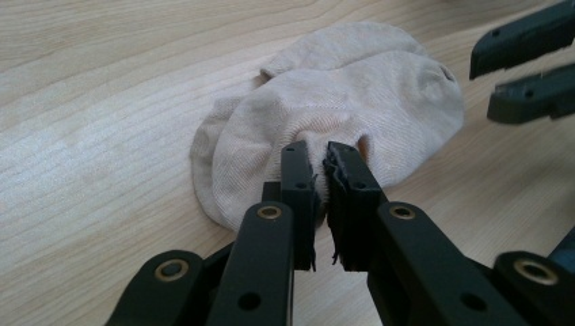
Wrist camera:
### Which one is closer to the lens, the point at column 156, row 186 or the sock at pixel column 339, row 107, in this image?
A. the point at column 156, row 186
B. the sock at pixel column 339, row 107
B

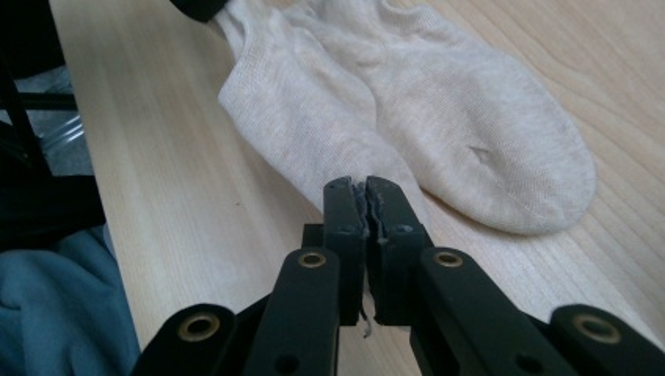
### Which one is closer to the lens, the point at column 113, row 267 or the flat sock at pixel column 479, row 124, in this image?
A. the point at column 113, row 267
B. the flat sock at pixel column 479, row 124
B

